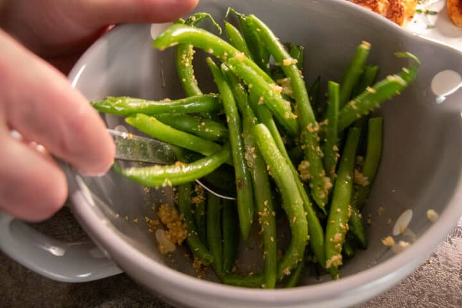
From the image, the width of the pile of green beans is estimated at 0.13 metres.
